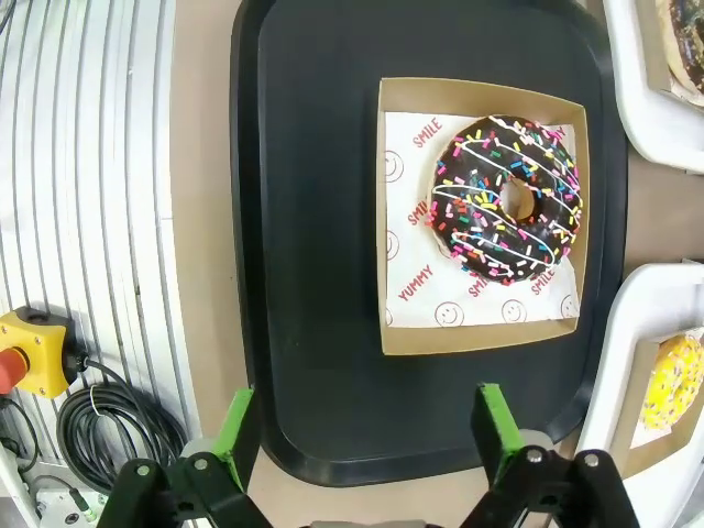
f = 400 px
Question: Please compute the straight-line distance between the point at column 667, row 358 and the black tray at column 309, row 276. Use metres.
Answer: 0.282m

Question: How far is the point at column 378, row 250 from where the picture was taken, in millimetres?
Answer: 209mm

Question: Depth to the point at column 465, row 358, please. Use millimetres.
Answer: 229mm

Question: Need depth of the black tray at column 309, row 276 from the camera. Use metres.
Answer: 0.220m

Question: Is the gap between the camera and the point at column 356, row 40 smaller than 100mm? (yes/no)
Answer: No

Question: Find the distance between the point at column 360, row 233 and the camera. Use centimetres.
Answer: 21.5cm

